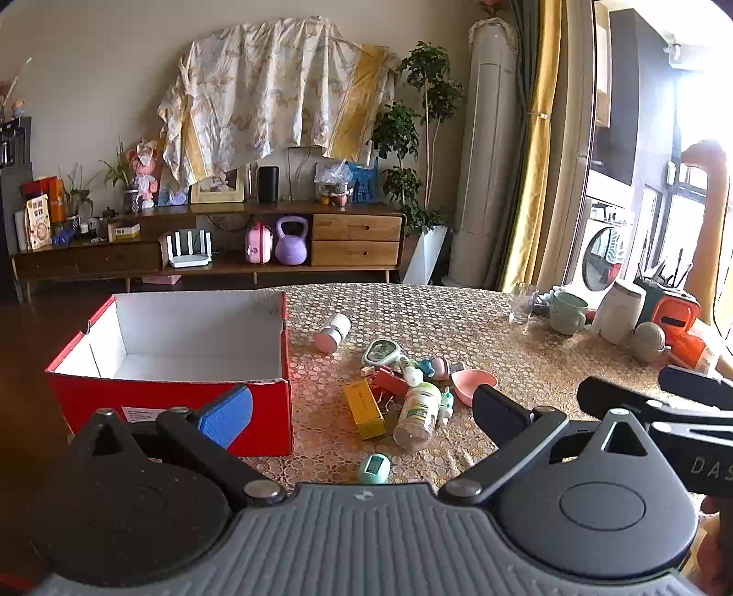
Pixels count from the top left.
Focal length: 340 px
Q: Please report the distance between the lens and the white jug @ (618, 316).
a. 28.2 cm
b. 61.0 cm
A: b
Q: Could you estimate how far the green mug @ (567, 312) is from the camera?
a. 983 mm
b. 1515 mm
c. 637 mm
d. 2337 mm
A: c
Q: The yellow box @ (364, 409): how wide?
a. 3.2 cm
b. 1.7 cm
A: a
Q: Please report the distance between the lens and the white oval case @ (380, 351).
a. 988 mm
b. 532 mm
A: b
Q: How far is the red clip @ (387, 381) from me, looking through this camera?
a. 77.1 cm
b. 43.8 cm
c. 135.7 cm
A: b
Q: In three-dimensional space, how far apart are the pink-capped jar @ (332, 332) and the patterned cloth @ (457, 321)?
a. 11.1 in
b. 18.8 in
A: a
